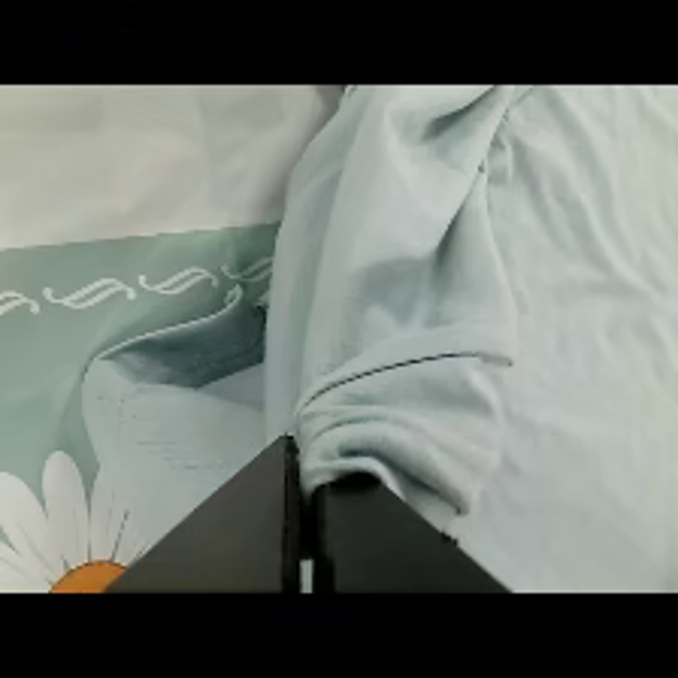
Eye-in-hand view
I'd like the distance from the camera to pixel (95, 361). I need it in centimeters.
25.8 centimeters
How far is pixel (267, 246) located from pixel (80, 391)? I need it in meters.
0.096 meters
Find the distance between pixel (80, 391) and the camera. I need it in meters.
0.255 meters
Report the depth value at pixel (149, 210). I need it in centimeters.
27.2 centimeters
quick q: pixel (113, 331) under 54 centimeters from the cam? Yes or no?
yes
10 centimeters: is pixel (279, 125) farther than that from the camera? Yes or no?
yes
